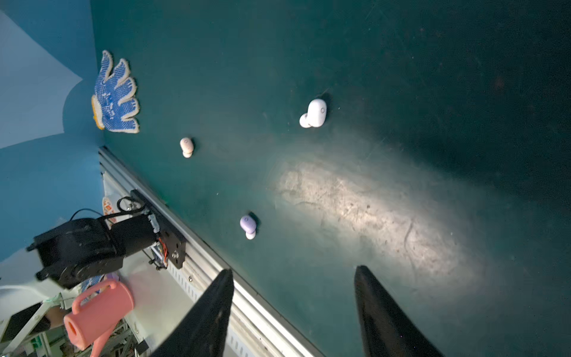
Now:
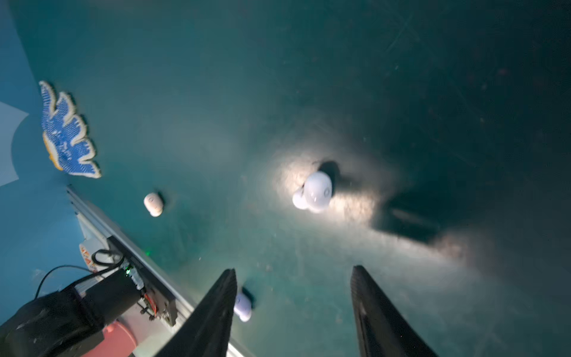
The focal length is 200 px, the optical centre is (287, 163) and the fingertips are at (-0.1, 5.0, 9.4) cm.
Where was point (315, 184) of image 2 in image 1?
[315, 105]
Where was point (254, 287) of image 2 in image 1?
[260, 210]
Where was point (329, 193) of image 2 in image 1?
[325, 112]
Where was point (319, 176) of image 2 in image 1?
[318, 100]
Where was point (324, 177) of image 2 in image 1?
[322, 101]
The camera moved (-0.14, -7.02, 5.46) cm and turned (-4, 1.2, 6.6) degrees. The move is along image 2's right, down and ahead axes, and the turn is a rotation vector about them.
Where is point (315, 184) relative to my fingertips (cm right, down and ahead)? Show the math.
Same point in image 1: (315, 105)
Lens distortion: small, but non-square pixels can throw off triangulation
Depth ≈ 10.8 cm
Right of the camera = (x - centre x) × depth / focal length = (315 - 287) × 10.8 / 200 = 1.5 cm
Down from the camera = (y - centre y) × depth / focal length = (184 - 163) × 10.8 / 200 = 1.1 cm
Offset = (right, down, depth) - fingertips = (1.5, 1.1, 10.8) - (-0.1, 5.0, 9.4) = (1.6, -3.9, 1.4) cm
Would the fingertips close on that exact spot? no
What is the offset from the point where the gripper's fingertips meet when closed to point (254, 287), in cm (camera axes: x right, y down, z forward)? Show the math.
Same point in image 1: (260, 210)
Lens distortion: small
Without the rotation = (260, 210) rotated by (4, -1.2, -6.6) degrees = (261, 199)
Shift in y = 199 - 287 = -88 px
Pixels from centre = 199 - 163 = 36 px
Depth = (focal length × move down - pixels from centre × move ahead) / shift = (200 × (-7.02) - 36 × 5.46) / (-88) = (-1404 - 196.56) / (-88) = -1600.56 / (-88) = 18.2 cm
Right of the camera ≈ -2.9 cm
Down from the camera ≈ 10.6 cm
Offset = (right, down, depth) - fingertips = (-2.9, 10.6, 18.2) - (-0.1, 5.0, 9.4) = (-2.8, 5.6, 8.8) cm
Would the fingertips close on that exact spot? no
